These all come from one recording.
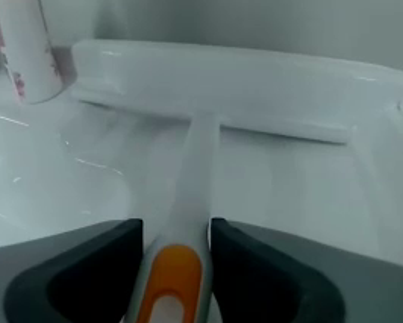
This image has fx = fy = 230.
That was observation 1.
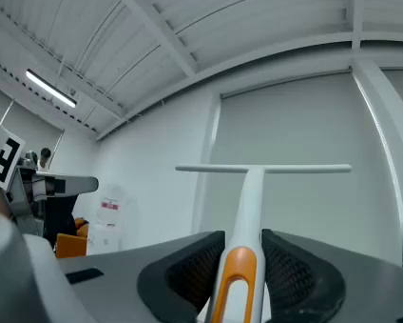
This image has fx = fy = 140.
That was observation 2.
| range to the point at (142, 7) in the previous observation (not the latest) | 11.2 in. |
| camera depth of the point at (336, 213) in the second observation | 24.3 in. |
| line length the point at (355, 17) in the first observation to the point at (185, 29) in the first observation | 9.7 in. |
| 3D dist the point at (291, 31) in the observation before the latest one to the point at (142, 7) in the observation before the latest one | 8.9 in. |
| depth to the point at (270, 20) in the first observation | 10.7 in. |
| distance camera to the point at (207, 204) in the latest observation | 48.4 in. |
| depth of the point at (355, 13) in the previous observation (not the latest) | 9.4 in. |
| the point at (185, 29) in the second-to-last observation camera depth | 11.9 in. |
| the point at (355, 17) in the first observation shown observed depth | 9.6 in. |
